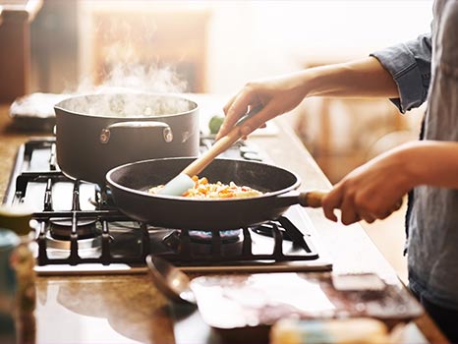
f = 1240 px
Report the depth value at the cooking pot at (122,131). Answer in a sentence. Answer: In this image, the depth of the cooking pot at (122,131) is roughly 1.98 meters.
